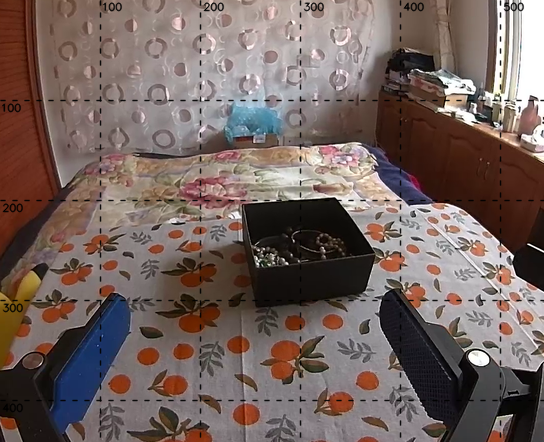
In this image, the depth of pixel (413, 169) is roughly 1.92 metres.
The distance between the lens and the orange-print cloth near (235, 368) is 0.26 metres.
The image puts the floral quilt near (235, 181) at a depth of 1.25 metres.
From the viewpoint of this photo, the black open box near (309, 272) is 0.30 metres away.
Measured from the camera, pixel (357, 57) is 1.96 metres away.
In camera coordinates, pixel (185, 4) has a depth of 1.58 metres.
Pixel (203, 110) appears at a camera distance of 2.00 metres.
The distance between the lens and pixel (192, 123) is 2.02 metres.
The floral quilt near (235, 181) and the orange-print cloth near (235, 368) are 1.05 metres apart.
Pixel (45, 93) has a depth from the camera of 1.62 metres.
